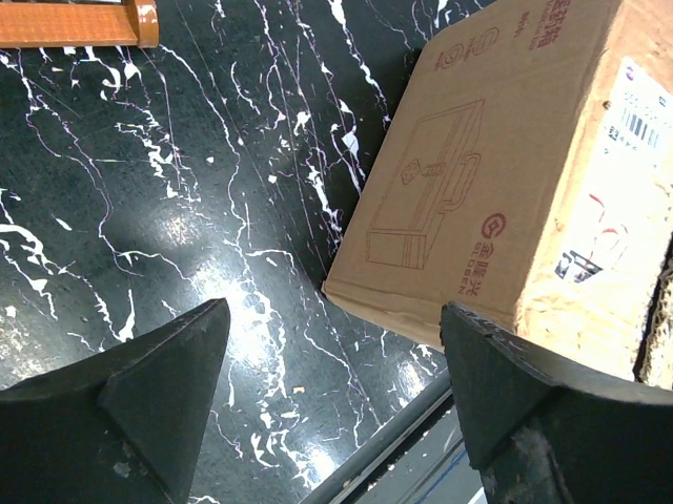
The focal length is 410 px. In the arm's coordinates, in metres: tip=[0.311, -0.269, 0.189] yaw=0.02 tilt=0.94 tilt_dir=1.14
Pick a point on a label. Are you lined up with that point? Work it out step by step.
Label: pixel (632, 146)
Going straight down, the gripper lands at: (211, 271)
Gap right in the picture ~ 0.172 m
Gap up in the picture ~ 0.077 m
Picture right, in the arm's axes = (cos(yaw), sin(yaw)) = (cos(0.02), sin(0.02)) = (1.000, 0.020)
Picture up, in the arm's axes = (-sin(yaw), cos(yaw)) = (-0.020, 1.000)
Move = gap right * picture right + gap up * picture up = 0.172 * (1.000, 0.020) + 0.077 * (-0.020, 1.000) = (0.170, 0.080) m
Goal = tip + move = (0.311, -0.269) + (0.170, 0.080) = (0.481, -0.189) m
Length of the move = sqrt(0.170**2 + 0.080**2) = 0.188 m
Lined up (within 0.02 m)? 0.188 >= 0.02, so no
